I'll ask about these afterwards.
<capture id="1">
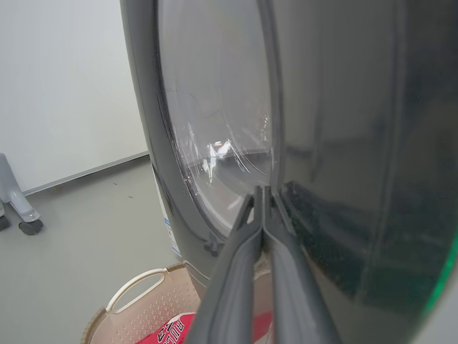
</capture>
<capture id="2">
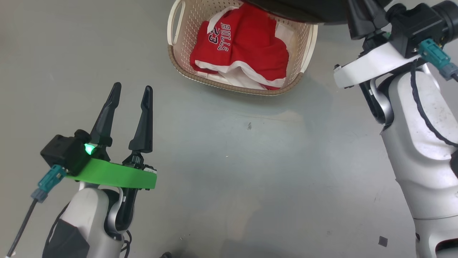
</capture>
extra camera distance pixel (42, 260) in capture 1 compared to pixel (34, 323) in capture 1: 15.9 centimetres.
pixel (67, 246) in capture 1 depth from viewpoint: 70.2 centimetres.
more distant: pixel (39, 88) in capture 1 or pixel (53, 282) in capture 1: Pixel (39, 88) in capture 1.
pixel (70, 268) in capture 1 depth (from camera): 63.2 centimetres.
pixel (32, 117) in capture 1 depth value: 80.3 centimetres.
